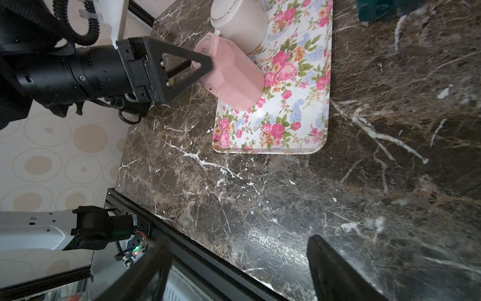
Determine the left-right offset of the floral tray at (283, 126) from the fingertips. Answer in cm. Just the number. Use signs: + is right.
+7.1
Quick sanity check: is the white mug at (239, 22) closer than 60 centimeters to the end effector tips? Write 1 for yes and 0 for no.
1
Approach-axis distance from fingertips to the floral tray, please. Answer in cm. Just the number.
19.3
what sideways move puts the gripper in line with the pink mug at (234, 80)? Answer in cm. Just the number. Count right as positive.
-0.6
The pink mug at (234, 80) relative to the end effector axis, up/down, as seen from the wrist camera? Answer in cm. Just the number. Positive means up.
+5.7
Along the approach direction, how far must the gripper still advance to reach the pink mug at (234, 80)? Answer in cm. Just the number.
22.0
